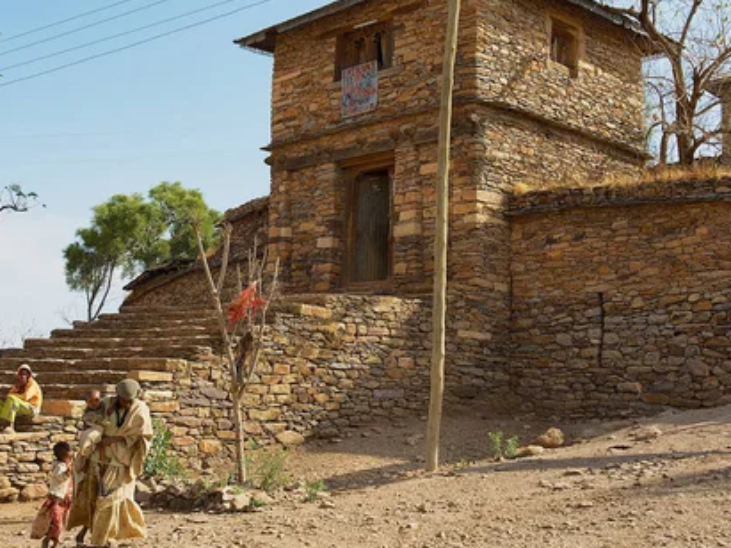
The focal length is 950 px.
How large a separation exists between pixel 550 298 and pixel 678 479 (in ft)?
19.3

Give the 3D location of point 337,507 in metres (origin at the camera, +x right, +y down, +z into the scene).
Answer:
(-0.26, 2.13, 8.72)

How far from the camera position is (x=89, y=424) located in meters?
7.68

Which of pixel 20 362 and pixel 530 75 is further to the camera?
pixel 530 75

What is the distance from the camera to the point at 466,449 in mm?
11896

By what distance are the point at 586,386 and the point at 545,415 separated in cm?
72

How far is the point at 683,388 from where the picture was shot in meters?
13.0

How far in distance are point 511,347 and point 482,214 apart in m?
2.10

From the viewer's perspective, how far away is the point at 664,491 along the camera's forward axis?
8.15 m

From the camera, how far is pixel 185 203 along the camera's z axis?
35080 mm

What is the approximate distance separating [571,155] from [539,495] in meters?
8.42

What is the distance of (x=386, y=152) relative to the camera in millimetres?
15116

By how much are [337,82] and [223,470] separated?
741 centimetres

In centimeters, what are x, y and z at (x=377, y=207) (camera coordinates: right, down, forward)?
(21, -112, 1595)

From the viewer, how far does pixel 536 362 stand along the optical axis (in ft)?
47.0

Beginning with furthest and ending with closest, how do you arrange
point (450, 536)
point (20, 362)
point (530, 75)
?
point (530, 75), point (20, 362), point (450, 536)

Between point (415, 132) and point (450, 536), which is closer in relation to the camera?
point (450, 536)

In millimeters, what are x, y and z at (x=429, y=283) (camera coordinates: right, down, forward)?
(954, 145, 14313)

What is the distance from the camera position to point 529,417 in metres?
13.9

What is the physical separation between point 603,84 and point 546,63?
1650 mm

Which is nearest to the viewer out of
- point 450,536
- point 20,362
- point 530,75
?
point 450,536

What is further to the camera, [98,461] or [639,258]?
[639,258]

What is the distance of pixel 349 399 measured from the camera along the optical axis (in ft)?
42.4
